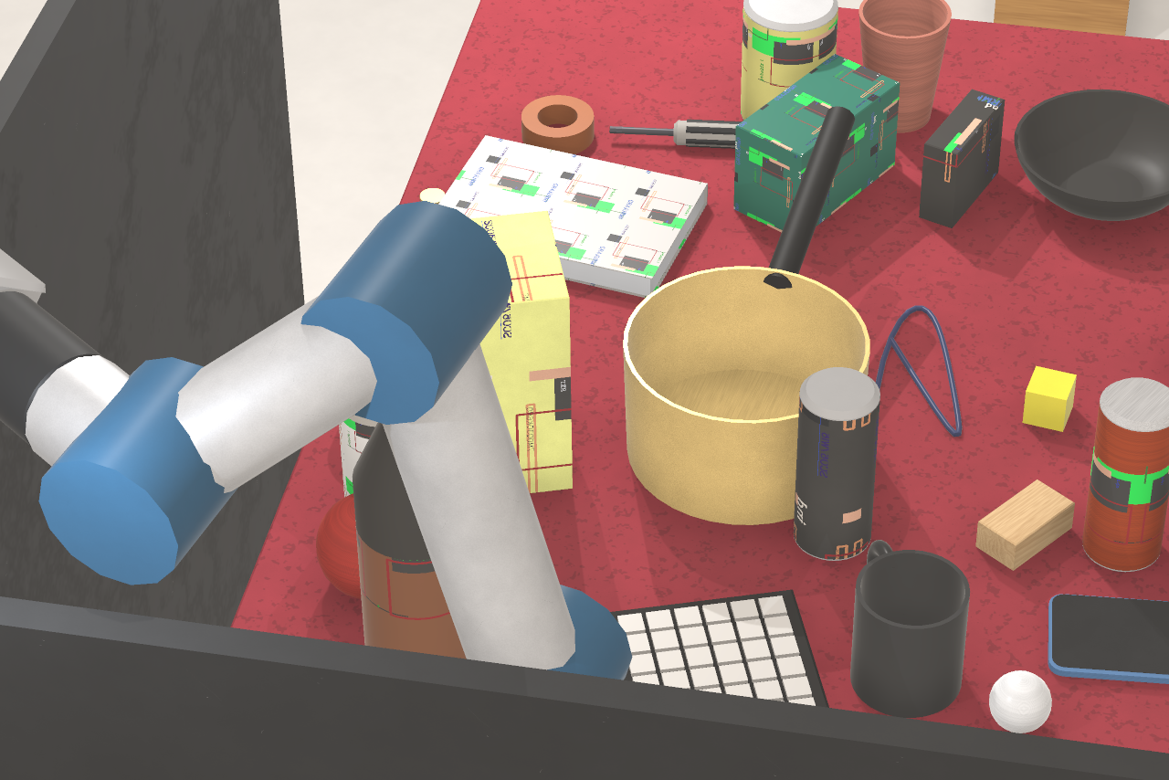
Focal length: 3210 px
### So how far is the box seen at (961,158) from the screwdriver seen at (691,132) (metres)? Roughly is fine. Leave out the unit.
0.2

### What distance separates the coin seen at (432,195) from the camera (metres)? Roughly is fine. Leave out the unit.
2.5

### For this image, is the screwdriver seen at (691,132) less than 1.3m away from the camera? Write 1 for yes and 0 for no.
0

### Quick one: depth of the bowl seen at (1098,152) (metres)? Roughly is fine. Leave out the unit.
2.5

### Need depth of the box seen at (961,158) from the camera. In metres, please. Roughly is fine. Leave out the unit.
2.4

